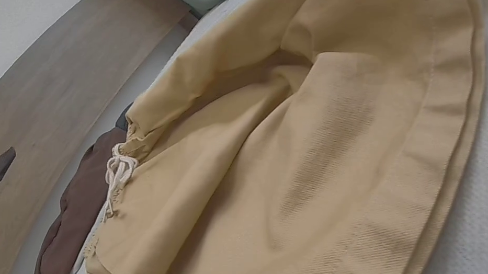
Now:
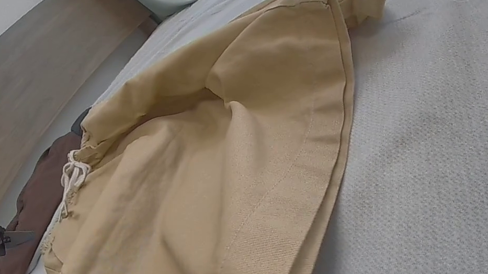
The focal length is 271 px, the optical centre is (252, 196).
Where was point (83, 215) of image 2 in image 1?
[131, 214]
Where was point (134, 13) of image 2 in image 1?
[173, 9]
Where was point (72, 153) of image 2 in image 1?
[118, 147]
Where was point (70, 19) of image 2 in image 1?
[110, 17]
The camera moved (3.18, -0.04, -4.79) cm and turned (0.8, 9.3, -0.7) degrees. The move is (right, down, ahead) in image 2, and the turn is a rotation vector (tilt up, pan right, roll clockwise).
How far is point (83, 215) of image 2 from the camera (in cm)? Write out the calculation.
Same point in image 1: (131, 214)
Lens distortion: too large to triangulate
Depth ≈ 30.6 cm
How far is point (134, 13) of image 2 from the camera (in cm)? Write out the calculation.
Same point in image 1: (173, 9)
Lens distortion: too large to triangulate
Depth ≈ 112.3 cm
